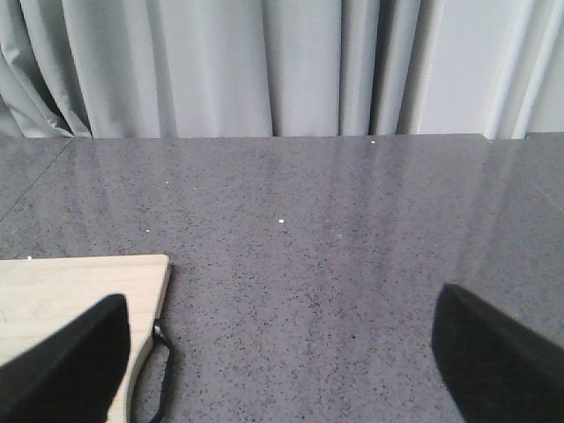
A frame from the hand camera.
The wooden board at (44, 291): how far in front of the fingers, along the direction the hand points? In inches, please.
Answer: 9.3in
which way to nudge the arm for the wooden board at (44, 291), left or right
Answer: Left
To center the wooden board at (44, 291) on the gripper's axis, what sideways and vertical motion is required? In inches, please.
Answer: Left by 8.3in, down by 5.4in
